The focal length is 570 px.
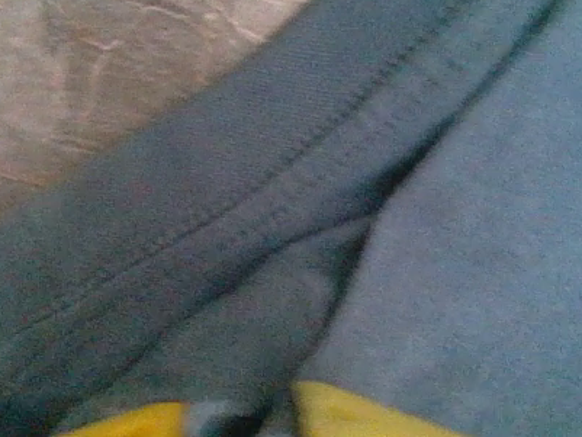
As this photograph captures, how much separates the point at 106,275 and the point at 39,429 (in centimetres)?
3.1

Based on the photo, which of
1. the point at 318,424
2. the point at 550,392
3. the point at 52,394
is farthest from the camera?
the point at 550,392

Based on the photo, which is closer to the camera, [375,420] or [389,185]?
[375,420]

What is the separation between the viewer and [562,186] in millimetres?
112

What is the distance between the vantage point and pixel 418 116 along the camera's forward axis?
0.341 ft

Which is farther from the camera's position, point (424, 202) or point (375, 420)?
point (424, 202)

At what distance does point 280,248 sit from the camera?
0.104 m

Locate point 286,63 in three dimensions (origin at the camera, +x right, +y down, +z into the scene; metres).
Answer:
(-0.001, -0.026, 0.096)

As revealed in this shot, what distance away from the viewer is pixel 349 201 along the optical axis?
0.346ft

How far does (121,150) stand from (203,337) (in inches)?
1.41

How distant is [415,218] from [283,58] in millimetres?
38

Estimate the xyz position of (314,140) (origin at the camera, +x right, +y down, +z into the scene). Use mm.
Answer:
(4, -14, 100)

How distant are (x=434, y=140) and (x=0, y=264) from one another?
0.081 m

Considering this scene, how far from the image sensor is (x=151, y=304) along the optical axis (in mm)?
100

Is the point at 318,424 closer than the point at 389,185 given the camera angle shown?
Yes

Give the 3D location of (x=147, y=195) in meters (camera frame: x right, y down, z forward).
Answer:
(-0.025, -0.004, 0.096)

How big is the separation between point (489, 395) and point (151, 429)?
7.3 cm

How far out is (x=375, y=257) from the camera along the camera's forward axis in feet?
0.353

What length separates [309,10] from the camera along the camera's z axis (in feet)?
0.312

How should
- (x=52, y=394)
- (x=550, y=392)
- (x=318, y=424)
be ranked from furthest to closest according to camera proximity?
1. (x=550, y=392)
2. (x=52, y=394)
3. (x=318, y=424)

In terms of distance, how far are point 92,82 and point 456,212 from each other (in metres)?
0.069

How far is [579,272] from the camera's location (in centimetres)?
11.7

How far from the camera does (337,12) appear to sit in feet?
0.316
